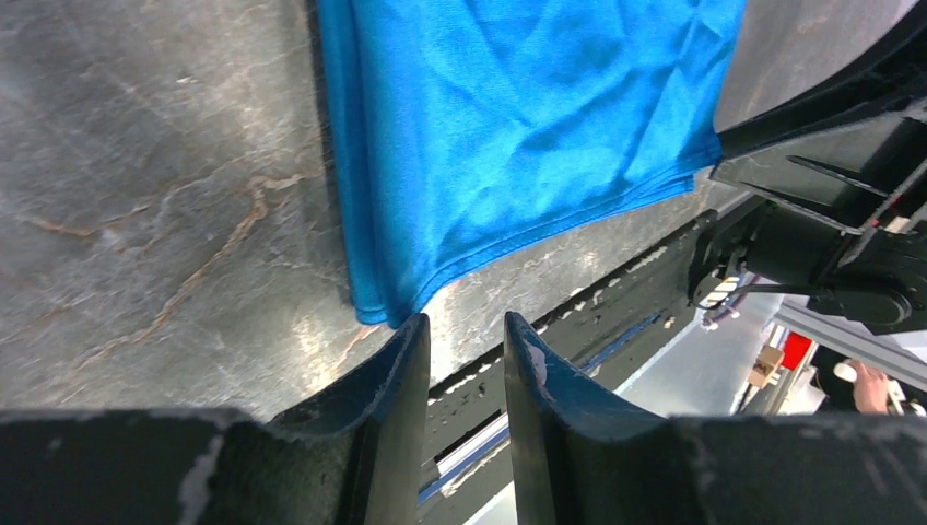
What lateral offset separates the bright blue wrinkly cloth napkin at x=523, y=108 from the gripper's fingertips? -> Right by 21 mm
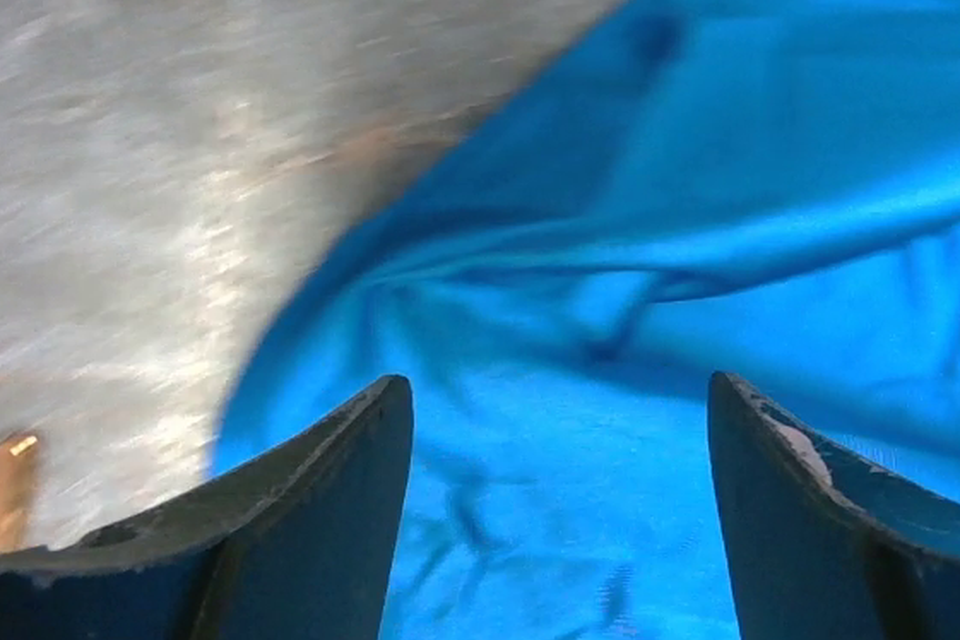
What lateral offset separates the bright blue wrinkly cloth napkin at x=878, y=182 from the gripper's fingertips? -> Right by 94 mm
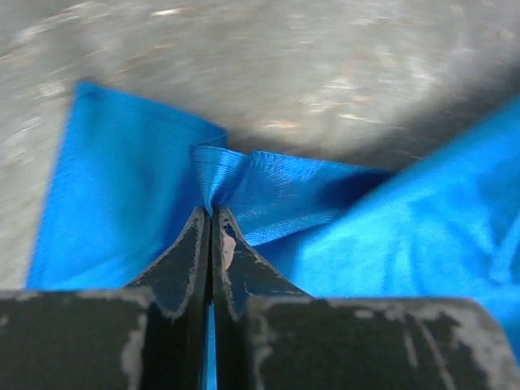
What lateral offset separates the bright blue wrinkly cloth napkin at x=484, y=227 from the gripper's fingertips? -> Right by 152 mm
